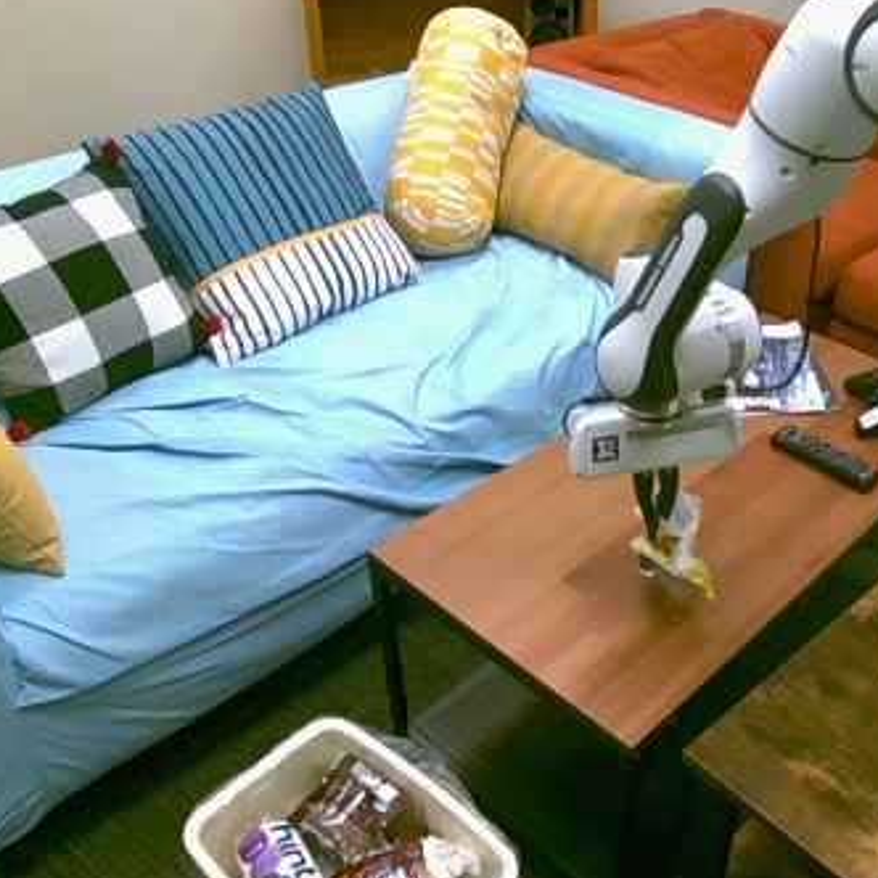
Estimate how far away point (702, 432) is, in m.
1.192
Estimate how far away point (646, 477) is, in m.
1.206
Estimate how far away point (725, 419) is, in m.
1.190
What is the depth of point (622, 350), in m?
0.993
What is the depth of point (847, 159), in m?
0.858
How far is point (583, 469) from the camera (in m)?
1.173
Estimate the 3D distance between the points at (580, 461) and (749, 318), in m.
0.254
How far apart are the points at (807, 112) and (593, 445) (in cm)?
46.1
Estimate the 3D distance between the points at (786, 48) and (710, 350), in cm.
29.4
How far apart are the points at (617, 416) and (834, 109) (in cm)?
44.2
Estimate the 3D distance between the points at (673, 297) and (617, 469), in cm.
29.4
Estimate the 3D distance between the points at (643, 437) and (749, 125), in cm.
40.5
